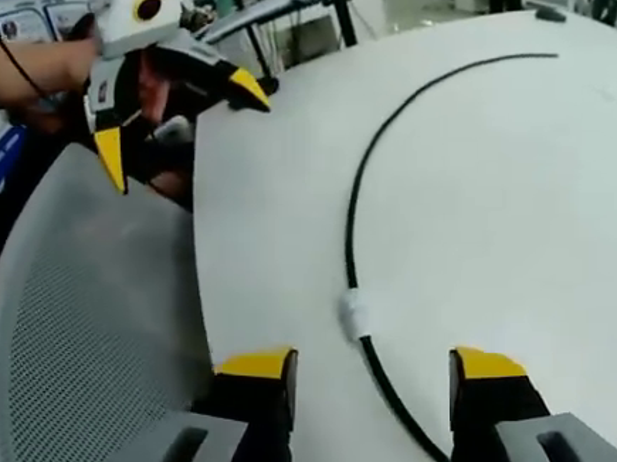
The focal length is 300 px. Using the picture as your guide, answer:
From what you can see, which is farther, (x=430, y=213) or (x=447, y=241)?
(x=430, y=213)

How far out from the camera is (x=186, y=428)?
5.8cm

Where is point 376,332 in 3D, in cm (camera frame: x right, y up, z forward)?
(4.2, -6.6, 18.1)

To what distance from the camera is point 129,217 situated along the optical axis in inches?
11.92

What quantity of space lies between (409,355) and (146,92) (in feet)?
0.988

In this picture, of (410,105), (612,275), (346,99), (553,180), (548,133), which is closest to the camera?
(612,275)

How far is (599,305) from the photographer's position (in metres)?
0.124

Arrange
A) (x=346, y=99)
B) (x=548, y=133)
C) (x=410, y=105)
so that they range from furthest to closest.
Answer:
(x=346, y=99) → (x=410, y=105) → (x=548, y=133)

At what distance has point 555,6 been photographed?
1.313 meters

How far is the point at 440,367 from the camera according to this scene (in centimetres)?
15.2

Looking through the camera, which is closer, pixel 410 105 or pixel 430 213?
pixel 430 213

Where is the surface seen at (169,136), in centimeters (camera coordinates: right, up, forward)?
(-54.3, 34.0, 102.0)

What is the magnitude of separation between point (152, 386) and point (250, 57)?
1.792 metres

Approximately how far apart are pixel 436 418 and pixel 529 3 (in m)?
3.077

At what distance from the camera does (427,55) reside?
0.430 metres

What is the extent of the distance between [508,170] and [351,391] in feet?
0.739

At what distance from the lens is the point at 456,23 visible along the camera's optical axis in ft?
1.757

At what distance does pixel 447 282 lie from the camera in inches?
7.27

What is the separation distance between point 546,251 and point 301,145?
0.283 metres

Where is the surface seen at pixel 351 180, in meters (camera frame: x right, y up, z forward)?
(0.040, 0.048, 0.281)

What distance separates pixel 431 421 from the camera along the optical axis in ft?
0.439

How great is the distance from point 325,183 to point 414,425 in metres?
0.224

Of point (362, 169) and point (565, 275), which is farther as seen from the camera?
point (362, 169)
